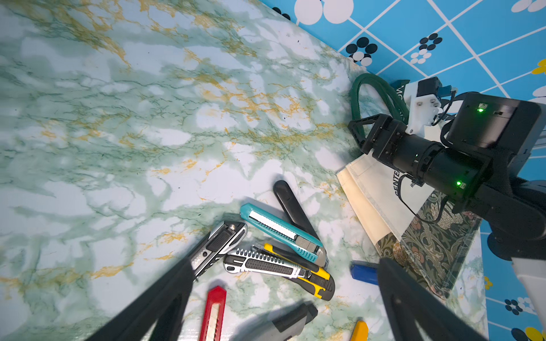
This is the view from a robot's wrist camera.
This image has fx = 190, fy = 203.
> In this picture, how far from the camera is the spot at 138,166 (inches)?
9.8 inches
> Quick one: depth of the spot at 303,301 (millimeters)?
313 millimeters
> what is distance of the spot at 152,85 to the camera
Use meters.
0.270 meters
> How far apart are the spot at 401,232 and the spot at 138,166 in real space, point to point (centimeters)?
43.5 centimeters
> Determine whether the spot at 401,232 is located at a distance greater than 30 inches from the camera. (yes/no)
no
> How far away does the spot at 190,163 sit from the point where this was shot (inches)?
10.8 inches
